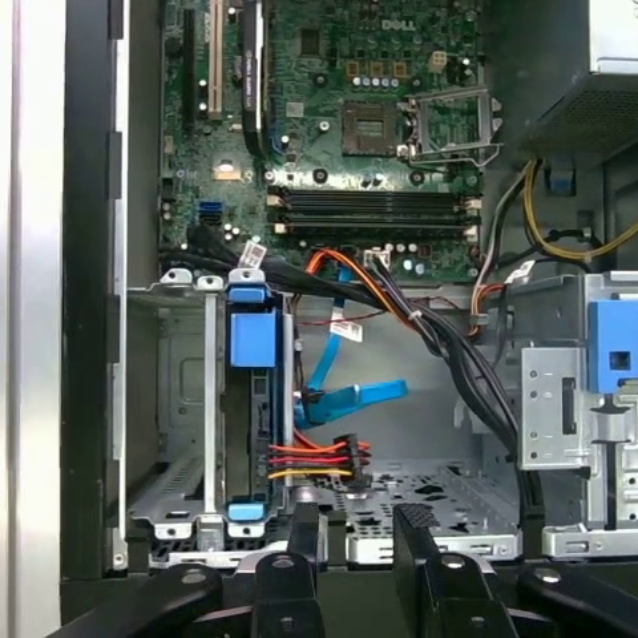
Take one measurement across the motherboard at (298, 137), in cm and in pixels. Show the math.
Actual size ≈ 24.4 cm
Endpoints: (164, 135), (491, 141)
Size in pixels = √((491 − 164)² + (141 − 135)²) = 327 px
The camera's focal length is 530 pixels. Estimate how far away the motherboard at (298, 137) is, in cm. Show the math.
Depth = focal length × actual size / size in pixels = 530 × 24.4 / 327 = 39.5 cm
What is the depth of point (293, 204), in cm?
39.2
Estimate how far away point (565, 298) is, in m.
0.28
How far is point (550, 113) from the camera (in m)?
0.32
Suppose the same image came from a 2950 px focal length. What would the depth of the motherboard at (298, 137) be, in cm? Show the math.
Depth = focal length × actual size / size in pixels = 2950 × 24.4 / 327 = 220.1 cm
